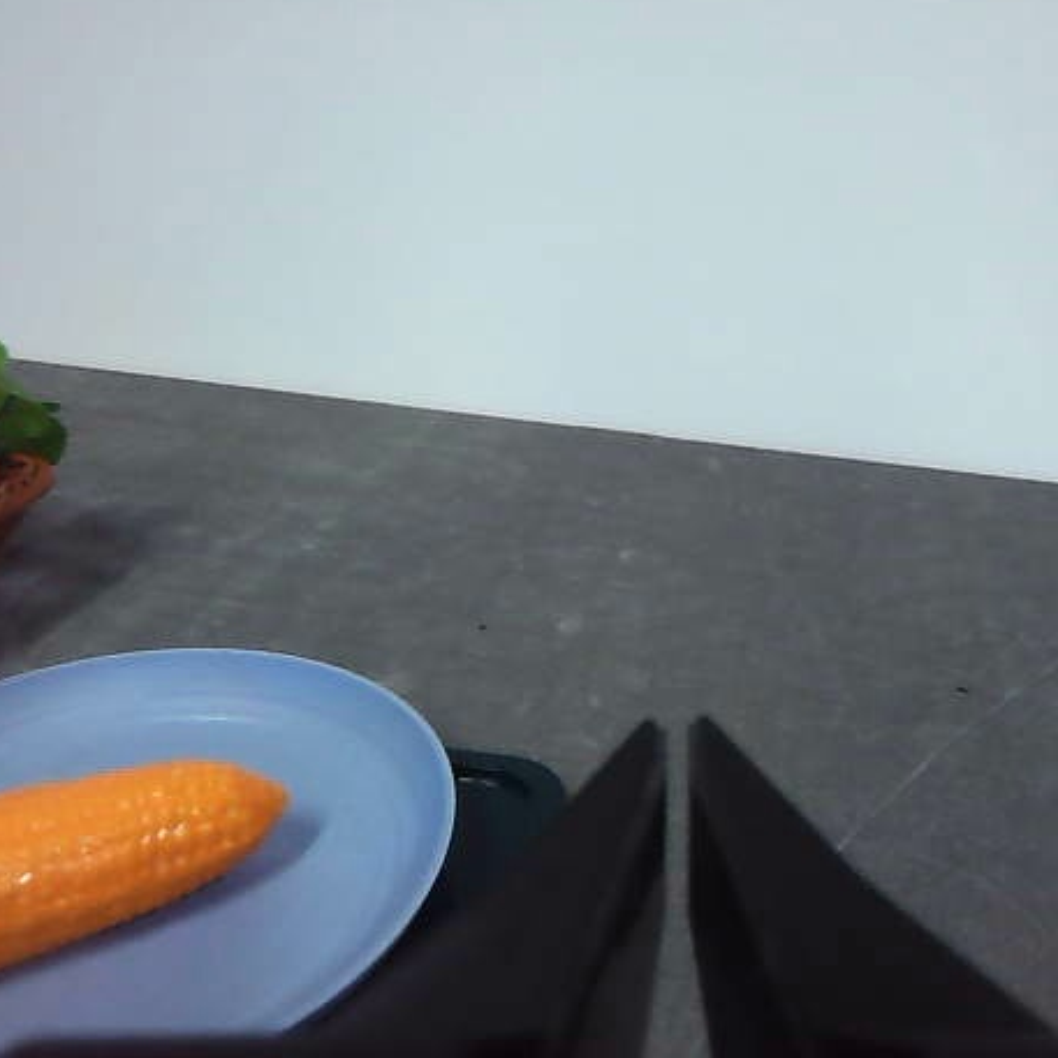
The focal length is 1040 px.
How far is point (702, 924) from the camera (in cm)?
10.3
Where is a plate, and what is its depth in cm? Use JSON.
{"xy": [253, 952], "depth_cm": 30.7}
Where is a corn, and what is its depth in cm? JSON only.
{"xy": [21, 871], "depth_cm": 28.0}
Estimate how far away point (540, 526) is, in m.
0.61
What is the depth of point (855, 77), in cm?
64.9
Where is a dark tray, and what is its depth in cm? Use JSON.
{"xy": [510, 792], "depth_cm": 38.8}
